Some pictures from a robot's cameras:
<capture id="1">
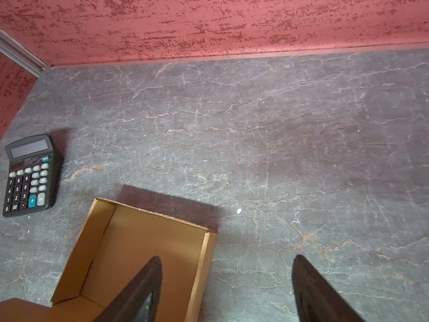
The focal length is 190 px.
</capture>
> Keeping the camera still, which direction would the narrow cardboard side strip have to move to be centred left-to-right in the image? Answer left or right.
right
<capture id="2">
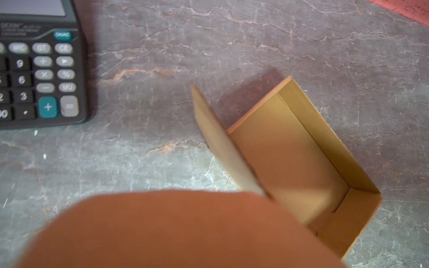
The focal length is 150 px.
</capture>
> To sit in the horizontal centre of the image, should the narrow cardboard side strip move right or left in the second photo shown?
left
